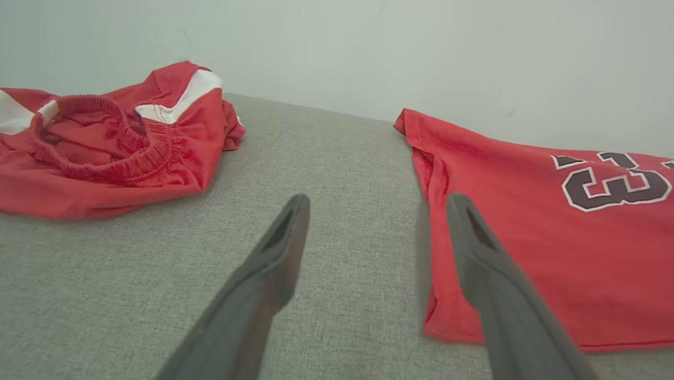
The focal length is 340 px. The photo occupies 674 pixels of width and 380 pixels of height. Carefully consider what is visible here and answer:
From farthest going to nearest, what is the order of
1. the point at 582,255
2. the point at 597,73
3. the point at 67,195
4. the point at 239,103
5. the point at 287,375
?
the point at 597,73
the point at 239,103
the point at 582,255
the point at 67,195
the point at 287,375

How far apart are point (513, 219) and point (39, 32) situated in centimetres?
83.7

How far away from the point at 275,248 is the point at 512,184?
296 mm

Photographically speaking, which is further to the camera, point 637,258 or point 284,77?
point 284,77

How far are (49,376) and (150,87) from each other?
252 millimetres

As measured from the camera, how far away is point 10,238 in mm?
230

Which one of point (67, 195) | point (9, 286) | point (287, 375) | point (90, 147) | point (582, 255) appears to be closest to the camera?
point (287, 375)

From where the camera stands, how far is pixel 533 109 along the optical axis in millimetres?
593

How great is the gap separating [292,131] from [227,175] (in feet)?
0.363

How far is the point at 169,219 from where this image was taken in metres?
0.250

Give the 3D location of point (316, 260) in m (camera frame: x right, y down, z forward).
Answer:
(-0.013, 0.047, 0.230)

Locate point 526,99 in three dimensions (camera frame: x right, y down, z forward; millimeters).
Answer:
(348, -167, 586)

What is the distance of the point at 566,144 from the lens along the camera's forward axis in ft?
2.019

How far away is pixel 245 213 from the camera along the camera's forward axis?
26.0 centimetres

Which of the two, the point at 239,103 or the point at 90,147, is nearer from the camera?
the point at 90,147

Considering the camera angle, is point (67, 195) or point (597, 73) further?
point (597, 73)

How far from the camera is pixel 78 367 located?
6.78 inches

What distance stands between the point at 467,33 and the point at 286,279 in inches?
23.17

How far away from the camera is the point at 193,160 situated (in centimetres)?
27.3

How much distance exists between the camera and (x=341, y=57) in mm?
596

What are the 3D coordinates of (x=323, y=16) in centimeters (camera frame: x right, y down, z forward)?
(-2.1, -28.7, 56.7)

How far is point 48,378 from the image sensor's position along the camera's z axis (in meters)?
0.168

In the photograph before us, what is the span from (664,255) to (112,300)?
1.293 ft
